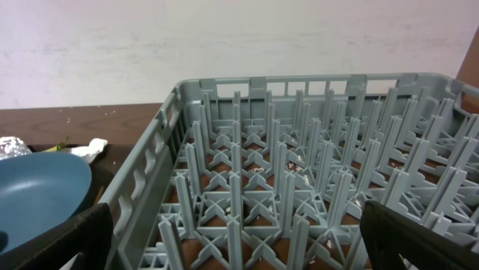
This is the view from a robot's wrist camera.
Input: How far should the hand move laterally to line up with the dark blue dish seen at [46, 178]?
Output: From here, 27.5 cm left.
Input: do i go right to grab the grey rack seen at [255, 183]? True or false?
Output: True.
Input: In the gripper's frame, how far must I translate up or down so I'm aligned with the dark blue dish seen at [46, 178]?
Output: You'd move 13.0 cm down.
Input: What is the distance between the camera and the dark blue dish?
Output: Maybe 34.3 cm.
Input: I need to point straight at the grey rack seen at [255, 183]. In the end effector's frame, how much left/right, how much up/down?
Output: The gripper should go 2.4 cm right and 12.9 cm down.
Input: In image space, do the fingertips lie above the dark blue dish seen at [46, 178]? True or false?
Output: False.
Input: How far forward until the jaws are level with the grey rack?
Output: That'd be 20.3 cm.
